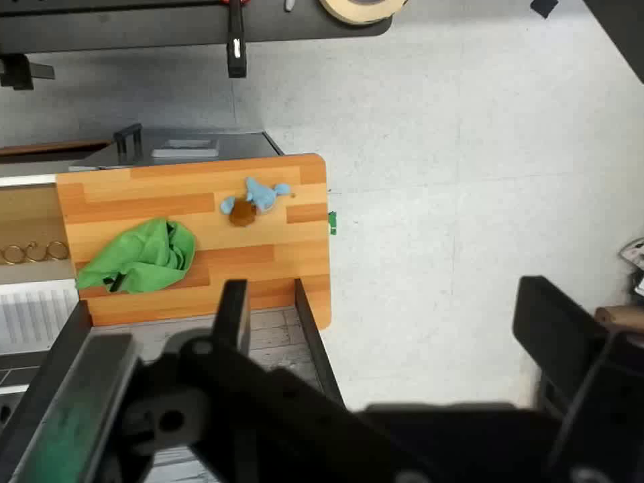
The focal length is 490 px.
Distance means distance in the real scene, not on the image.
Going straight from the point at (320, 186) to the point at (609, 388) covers 67 centimetres.
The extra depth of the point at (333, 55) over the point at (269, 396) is 112 centimetres.
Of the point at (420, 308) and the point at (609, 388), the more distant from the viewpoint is the point at (420, 308).
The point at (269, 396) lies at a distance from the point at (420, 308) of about 140 centimetres.
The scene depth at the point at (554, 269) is 148 centimetres.
